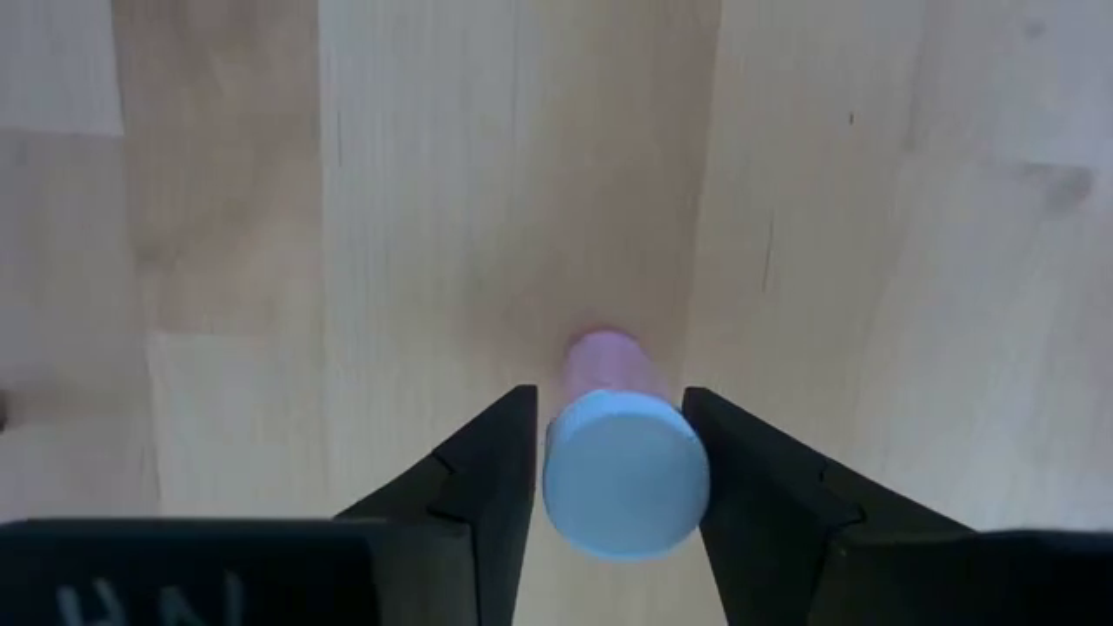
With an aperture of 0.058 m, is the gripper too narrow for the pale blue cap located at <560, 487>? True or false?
false
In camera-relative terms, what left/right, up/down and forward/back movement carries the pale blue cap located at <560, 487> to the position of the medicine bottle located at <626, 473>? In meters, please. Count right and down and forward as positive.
[0.010, -0.002, -0.001]
